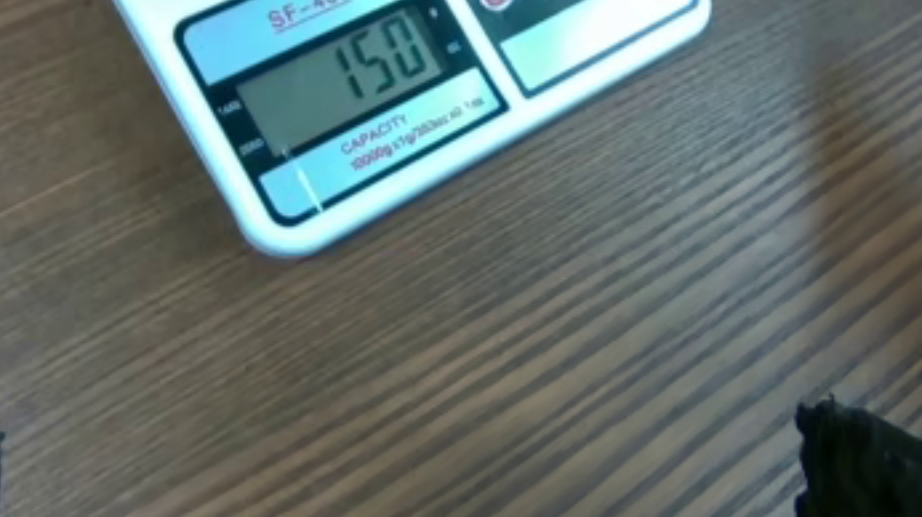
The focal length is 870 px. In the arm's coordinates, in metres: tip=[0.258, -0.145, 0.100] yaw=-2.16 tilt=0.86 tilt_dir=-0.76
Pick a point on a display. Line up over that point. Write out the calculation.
Display: pixel (371, 62)
Spot straight below the gripper: (310, 467)
Offset right in the image ~ 0.008 m
Offset up in the image ~ 0.094 m
Image right, in the arm's axes = (cos(yaw), sin(yaw)) = (cos(-2.16), sin(-2.16)) = (-0.556, -0.831)
Image up, in the arm's axes = (-sin(yaw), cos(yaw)) = (0.831, -0.556)
Move = offset right * image right + offset up * image up = 0.008 * (-0.556, -0.831) + 0.094 * (0.831, -0.556) = (0.074, -0.059) m
Goal = tip + move = (0.258, -0.145) + (0.074, -0.059) = (0.332, -0.204) m
Length of the move = sqrt(0.074**2 + (-0.059)**2) = 0.095 m
Lined up to begin with (within 0.02 m)? 0.095 >= 0.02, so no
